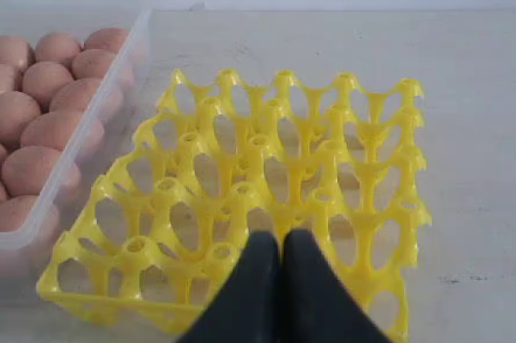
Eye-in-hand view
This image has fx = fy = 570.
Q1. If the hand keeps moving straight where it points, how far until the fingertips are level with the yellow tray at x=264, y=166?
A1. 0.297 m

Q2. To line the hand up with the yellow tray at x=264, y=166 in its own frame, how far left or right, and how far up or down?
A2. 0.012 m left and 0.115 m down

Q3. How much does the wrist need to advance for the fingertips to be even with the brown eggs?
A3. 0.306 m

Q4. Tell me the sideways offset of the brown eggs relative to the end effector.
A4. 0.199 m left

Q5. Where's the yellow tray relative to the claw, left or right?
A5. left

